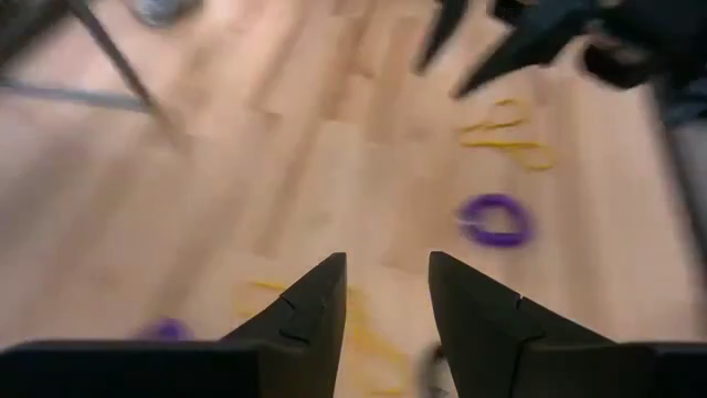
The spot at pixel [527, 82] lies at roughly 38.6 centimetres from the camera.
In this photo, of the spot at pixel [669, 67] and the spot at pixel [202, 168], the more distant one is the spot at pixel [202, 168].
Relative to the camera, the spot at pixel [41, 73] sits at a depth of 42.0 centimetres.
